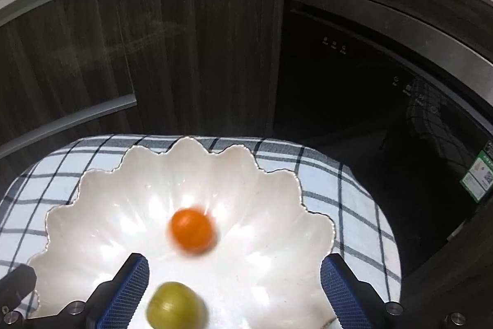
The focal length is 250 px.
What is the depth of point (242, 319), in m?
0.21
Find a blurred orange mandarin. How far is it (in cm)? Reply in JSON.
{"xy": [192, 230], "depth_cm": 24.1}
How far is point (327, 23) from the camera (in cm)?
41.9
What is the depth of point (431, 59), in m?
0.25
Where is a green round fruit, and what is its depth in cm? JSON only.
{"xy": [175, 309], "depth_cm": 18.0}
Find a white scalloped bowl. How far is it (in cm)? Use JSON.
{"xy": [100, 206], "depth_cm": 25.8}
